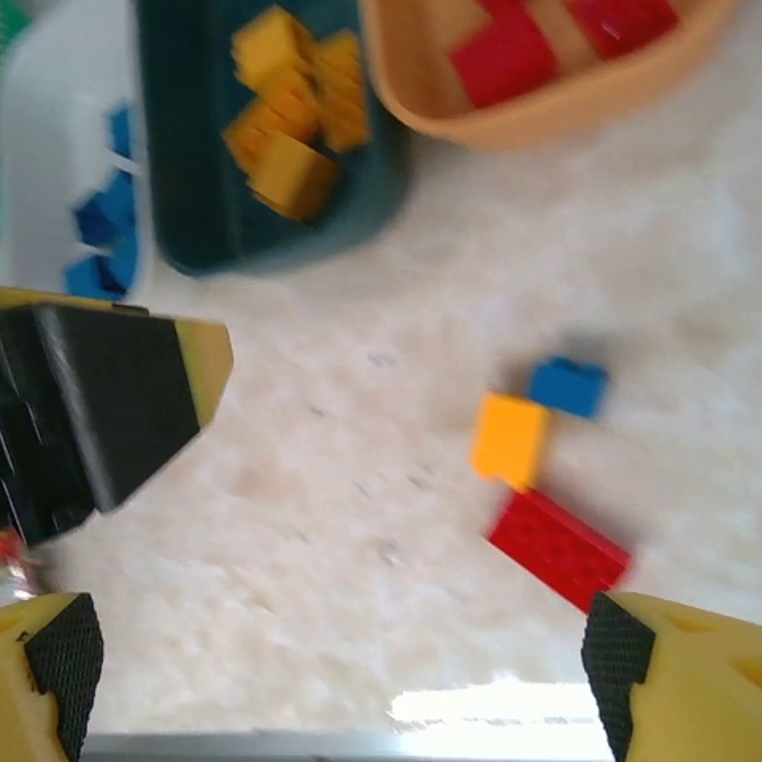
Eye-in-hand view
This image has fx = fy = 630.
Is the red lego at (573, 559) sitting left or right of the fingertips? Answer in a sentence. In the photo, the red lego at (573, 559) is found to the right of the gripper.
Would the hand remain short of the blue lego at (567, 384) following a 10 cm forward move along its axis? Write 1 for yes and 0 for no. 1
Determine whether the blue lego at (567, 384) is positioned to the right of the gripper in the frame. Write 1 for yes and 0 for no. 1
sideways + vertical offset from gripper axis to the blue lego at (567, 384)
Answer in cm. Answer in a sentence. The alignment correction needed for the blue lego at (567, 384) in gripper coordinates is 10.6 cm to the right and 5.3 cm down.
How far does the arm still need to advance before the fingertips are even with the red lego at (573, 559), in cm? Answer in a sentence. The fingertips would draw even with the red lego at (573, 559) after a forward move of 16.0 cm.
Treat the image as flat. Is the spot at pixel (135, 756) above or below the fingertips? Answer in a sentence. The spot at pixel (135, 756) appears below the fingertips in the image.
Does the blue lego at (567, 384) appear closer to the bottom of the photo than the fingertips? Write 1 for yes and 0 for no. 0.
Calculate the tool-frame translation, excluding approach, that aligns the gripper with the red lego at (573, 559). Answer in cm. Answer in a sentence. In the gripper's own frame, pointing the fingers straight at the red lego at (573, 559) calls for a shift of 11.1 cm to the right and 12.9 cm down.
